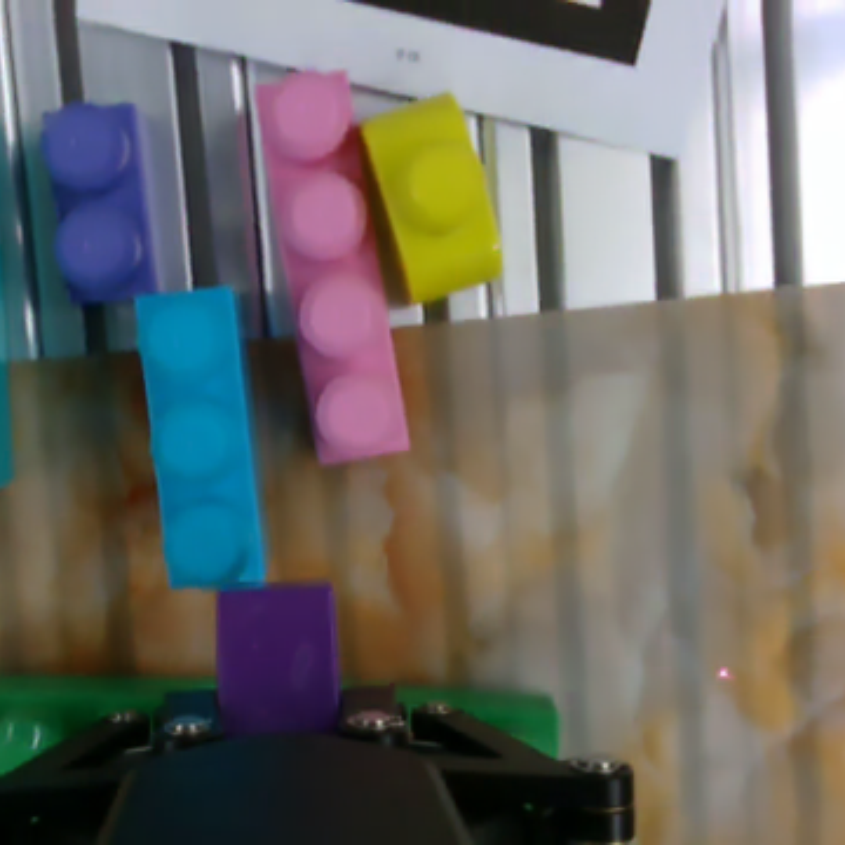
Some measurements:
Quick one: tapping the purple block at column 92, row 132 to move it farther from the yellow brick at column 426, row 165. right or left side, as seen in the image? right
In image terms, which way, right or left, should the gripper shift to go from the pink block at column 311, row 139 over to the purple block at column 92, row 132? left
